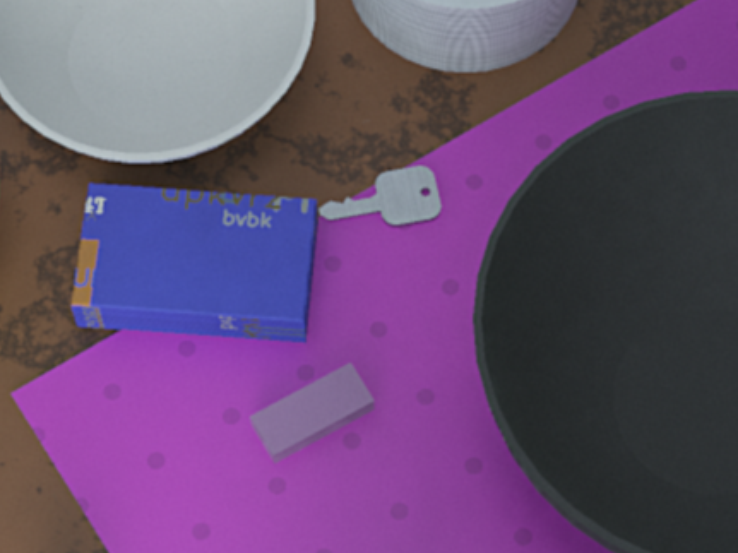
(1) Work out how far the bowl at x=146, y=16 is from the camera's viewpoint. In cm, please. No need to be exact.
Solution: ~90 cm
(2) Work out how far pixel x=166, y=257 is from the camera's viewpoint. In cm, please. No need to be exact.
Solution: ~83 cm
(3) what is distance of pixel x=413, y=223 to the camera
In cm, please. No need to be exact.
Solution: ~86 cm
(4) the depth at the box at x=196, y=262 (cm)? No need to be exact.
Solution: ~83 cm
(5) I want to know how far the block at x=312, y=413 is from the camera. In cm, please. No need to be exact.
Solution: ~82 cm
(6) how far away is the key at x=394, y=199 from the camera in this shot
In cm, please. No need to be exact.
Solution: ~86 cm
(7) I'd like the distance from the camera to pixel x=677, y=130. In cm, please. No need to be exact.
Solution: ~81 cm
